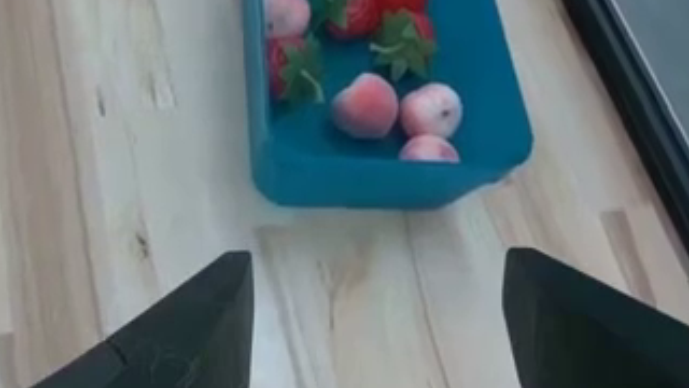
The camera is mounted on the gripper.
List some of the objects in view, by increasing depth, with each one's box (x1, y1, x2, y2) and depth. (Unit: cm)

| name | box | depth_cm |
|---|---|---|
| pink peach | [332, 73, 398, 140] | 35.5 |
| pink peach | [398, 134, 459, 164] | 35.5 |
| red strawberry | [267, 37, 325, 101] | 35.8 |
| pink peach | [400, 84, 463, 138] | 36.3 |
| red strawberry | [370, 11, 437, 82] | 38.2 |

